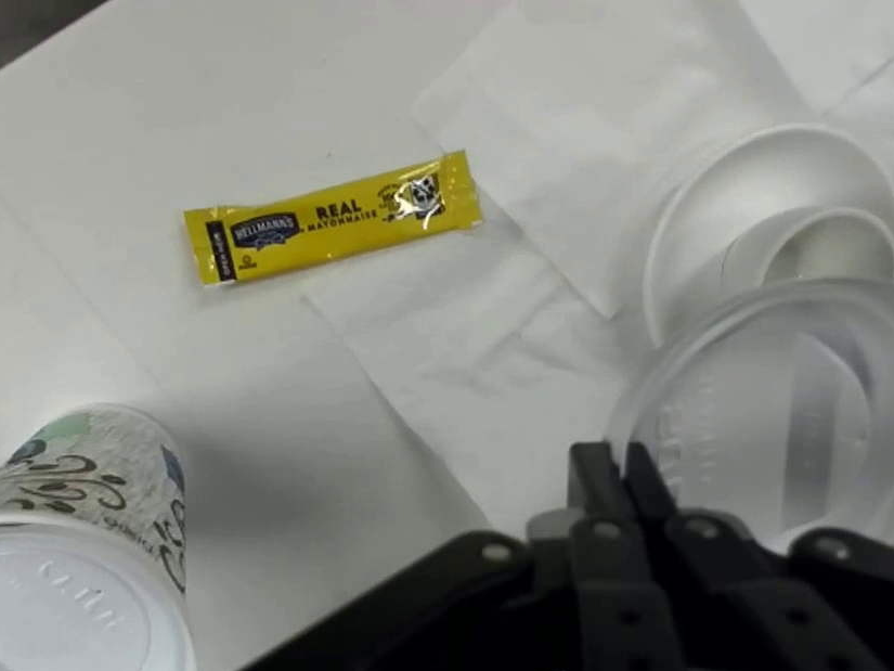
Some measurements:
Input: If the camera moved only as far as the translucent cup lid is away, would it still fall short of the yellow mayonnaise packet near x=336, y=217?
Output: yes
Input: If the yellow mayonnaise packet near x=336, y=217 and the translucent cup lid swapped places, would the yellow mayonnaise packet near x=336, y=217 end up farther from the camera than it is now?
Output: no
Input: Turn the picture upside down. Is the translucent cup lid now to the right or left of the yellow mayonnaise packet near x=336, y=217?
Output: left
Input: If x increases rightward in the image, is the image x of the translucent cup lid minus the image x of the patterned paper cup positive or negative?
Output: positive
Input: Using top-left origin pixel coordinates, which of the yellow mayonnaise packet near x=336, y=217 or the patterned paper cup has the minimum vertical coordinate?
Output: the yellow mayonnaise packet
Input: To push the yellow mayonnaise packet near x=336, y=217 closer to the patterned paper cup, which way in the camera image should the gripper shove it, left or right?
Output: left
